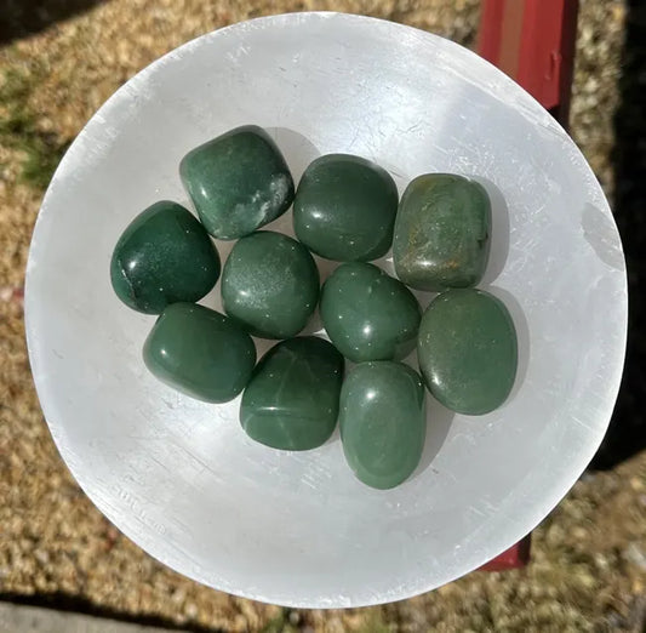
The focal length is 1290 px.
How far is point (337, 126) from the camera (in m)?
0.310
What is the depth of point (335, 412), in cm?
29.1
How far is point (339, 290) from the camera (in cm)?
28.9
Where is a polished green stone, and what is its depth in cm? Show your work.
Location: (383, 422)
Opposite edges: (382, 360), (383, 488)
Apparent size = √((383 - 382)² + (488 - 360)²) = 128 px
Actual size ≈ 2.8 cm
Depth = focal length × actual size / apparent size = 1290 × 2.8 / 128 = 28.2 cm
